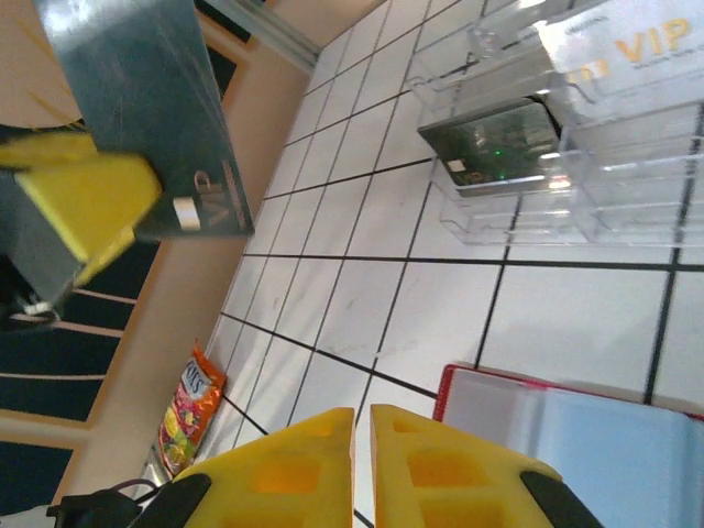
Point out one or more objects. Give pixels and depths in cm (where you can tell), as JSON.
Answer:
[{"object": "clear tray", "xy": [517, 220]}, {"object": "dark card", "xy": [149, 110], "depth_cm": 14.3}, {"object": "card holder", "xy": [594, 441], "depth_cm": 20.5}]

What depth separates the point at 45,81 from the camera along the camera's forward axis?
2.064 feet

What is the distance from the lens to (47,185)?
140 millimetres

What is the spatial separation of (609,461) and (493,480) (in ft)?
0.582

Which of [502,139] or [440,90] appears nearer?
[502,139]

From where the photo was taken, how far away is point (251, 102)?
79.6 centimetres

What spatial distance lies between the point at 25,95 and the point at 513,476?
0.792m

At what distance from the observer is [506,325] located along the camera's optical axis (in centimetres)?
27.6

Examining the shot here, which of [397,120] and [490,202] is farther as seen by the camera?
[397,120]

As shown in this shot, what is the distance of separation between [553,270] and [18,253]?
0.877 ft

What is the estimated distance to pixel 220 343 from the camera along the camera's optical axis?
25.53 inches

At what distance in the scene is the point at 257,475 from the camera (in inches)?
2.70

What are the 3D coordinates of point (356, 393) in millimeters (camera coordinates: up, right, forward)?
(-105, 4, 366)

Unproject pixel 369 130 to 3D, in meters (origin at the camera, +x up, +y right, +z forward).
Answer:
(0.166, 0.021, 0.521)

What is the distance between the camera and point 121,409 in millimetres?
692

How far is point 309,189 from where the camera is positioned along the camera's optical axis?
0.598m

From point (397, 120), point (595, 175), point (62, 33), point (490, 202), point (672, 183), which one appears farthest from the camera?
point (397, 120)
